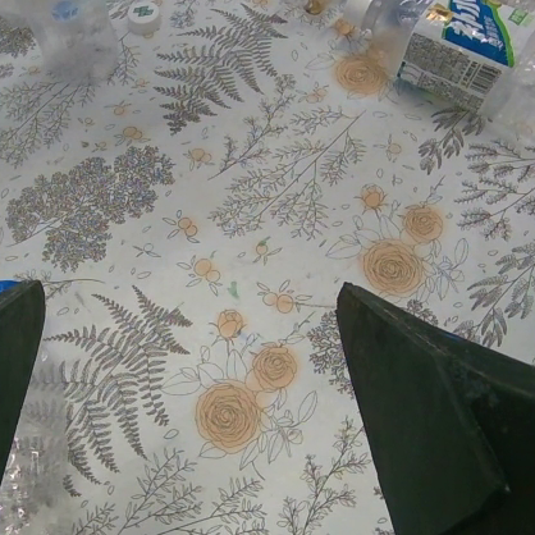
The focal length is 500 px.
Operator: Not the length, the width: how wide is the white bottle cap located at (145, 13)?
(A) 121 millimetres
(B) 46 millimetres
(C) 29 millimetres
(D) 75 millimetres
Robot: C
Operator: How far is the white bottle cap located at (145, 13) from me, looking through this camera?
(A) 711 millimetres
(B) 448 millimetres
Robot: B
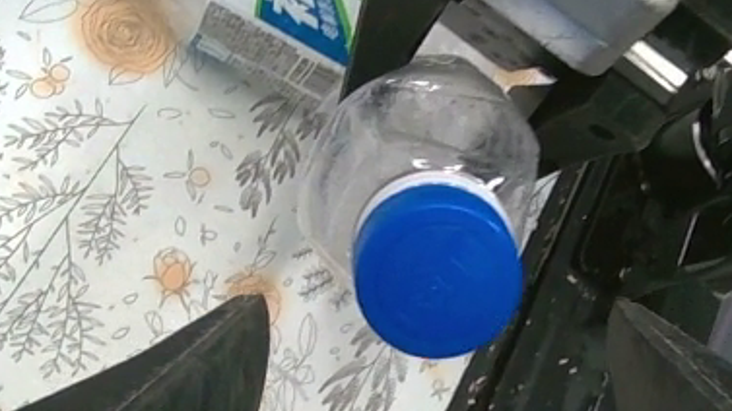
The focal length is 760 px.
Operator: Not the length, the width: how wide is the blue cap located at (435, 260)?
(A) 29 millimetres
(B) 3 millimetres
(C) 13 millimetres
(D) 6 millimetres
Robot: A
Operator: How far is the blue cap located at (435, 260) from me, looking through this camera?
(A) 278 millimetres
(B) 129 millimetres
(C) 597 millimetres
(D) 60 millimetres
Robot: B
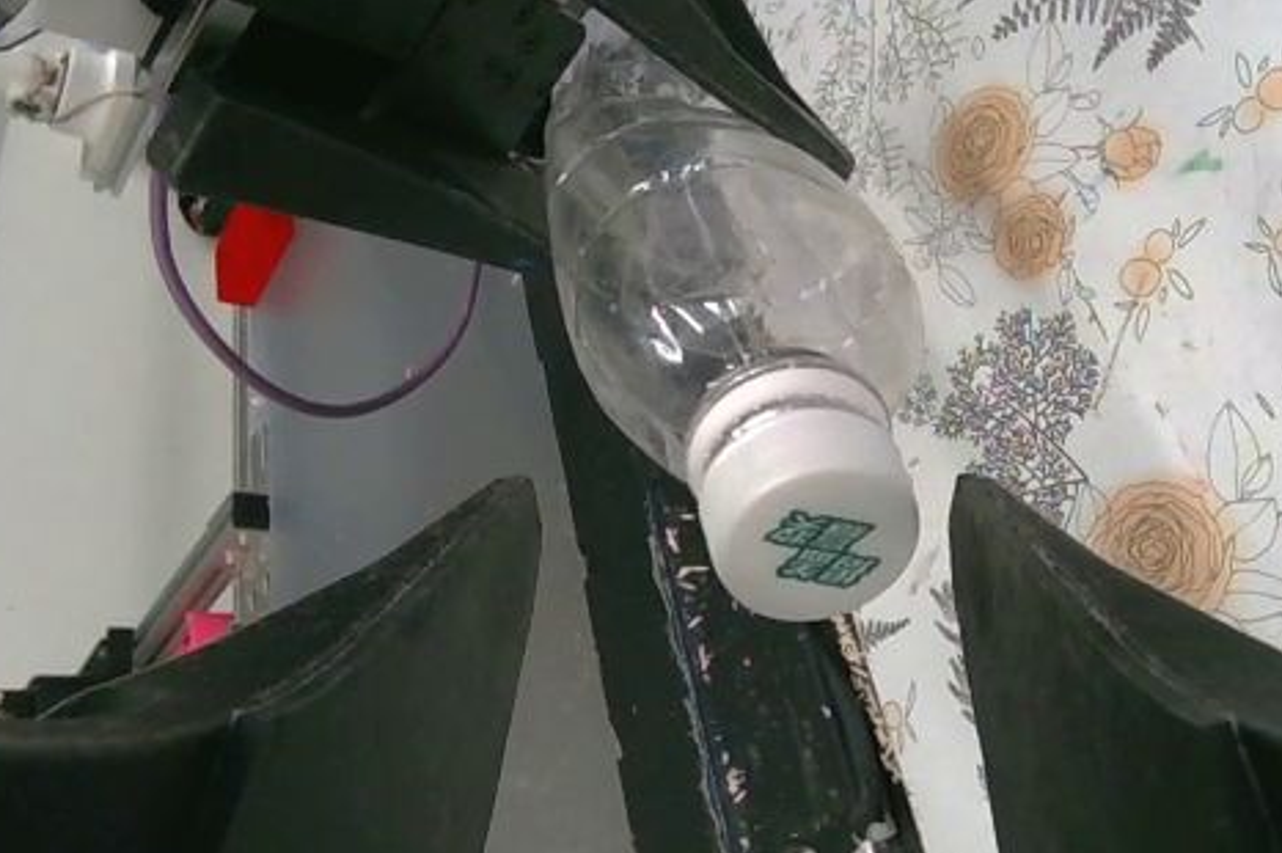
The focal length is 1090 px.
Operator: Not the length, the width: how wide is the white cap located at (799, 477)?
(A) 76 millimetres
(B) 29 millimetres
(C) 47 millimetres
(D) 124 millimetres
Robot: B
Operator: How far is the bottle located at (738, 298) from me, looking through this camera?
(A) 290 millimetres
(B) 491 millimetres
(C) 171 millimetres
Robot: C
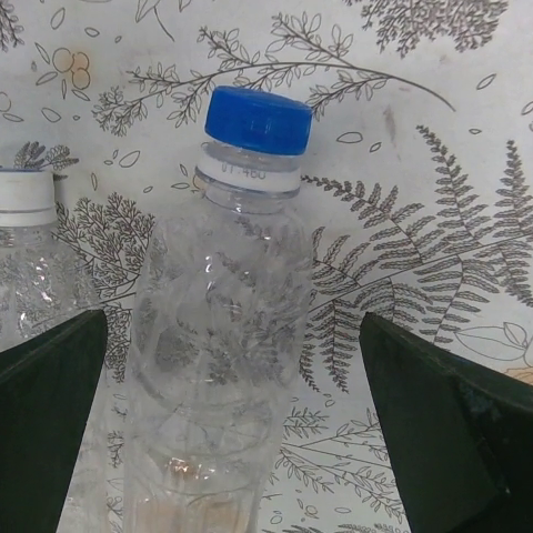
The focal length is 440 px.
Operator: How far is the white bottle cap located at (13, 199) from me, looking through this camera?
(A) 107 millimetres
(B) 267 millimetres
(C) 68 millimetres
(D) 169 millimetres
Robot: D
